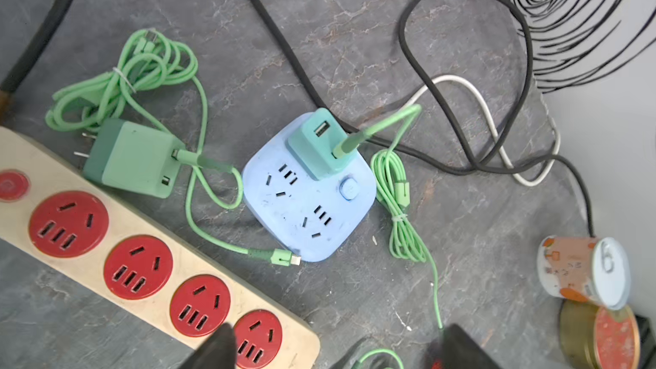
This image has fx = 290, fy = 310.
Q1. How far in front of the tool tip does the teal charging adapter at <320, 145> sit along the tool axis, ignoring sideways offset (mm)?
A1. Around 115 mm to go.

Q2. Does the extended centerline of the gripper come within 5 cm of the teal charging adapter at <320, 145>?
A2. yes

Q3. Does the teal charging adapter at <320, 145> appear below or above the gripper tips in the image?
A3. The teal charging adapter at <320, 145> appears above the gripper tips in the image.

